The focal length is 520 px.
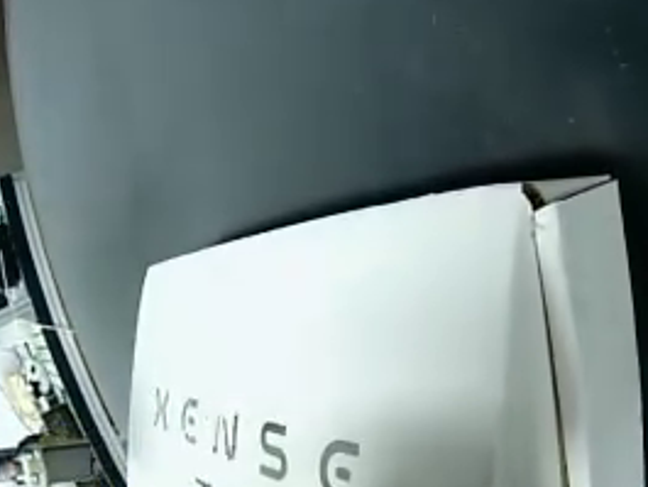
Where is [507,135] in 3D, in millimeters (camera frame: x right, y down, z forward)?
(46, -30, 128)

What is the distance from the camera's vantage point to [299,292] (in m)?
0.148

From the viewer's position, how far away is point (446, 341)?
105 mm

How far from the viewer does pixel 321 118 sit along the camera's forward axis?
0.181 m

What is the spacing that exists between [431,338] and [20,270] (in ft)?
4.444

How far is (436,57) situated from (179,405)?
16.3 centimetres

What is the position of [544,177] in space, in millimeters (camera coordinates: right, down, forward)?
(55, -19, 123)

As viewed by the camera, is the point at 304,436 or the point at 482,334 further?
the point at 304,436

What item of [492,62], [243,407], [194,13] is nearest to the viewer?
[492,62]

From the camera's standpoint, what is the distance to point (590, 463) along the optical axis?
0.314ft

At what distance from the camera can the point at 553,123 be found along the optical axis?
117mm

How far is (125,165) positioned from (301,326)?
0.807ft

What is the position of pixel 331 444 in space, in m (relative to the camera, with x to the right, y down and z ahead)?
(0.001, 0.052, 0.127)

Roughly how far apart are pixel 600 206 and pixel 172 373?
18.0 cm

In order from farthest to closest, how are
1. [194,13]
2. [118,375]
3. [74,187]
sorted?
[118,375]
[74,187]
[194,13]

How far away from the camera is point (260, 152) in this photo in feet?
0.700

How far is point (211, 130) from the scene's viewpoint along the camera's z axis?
0.239 m

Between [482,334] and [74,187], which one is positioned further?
[74,187]

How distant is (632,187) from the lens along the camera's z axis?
10.5 centimetres

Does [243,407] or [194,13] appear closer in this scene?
[243,407]

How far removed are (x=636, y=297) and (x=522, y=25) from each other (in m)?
0.075

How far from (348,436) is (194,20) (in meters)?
0.204

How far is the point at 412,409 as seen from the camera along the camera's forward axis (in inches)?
4.28
